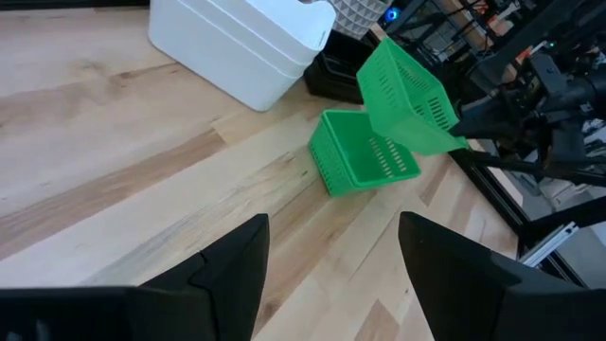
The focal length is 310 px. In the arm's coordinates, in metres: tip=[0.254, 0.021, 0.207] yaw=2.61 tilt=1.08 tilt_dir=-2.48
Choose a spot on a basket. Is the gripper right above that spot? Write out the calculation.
Basket: pixel (409, 108)
Where the gripper would land: (171, 318)
Gap right in the picture: about 0.141 m
Gap up in the picture: about 0.183 m
Picture right, in the arm's axes = (cos(yaw), sin(yaw)) = (cos(2.61), sin(2.61)) = (-0.862, 0.507)
Picture up, in the arm's axes = (-sin(yaw), cos(yaw)) = (-0.507, -0.862)
Move = gap right * picture right + gap up * picture up = 0.141 * (-0.862, 0.507) + 0.183 * (-0.507, -0.862) = (-0.214, -0.086) m
New position = tip + move = (0.254, 0.021) + (-0.214, -0.086) = (0.040, -0.065) m
Length of the move = sqrt((-0.214)^2 + (-0.086)^2) = 0.231 m
Lined up (within 0.02 m)? 0.231 >= 0.02, so no
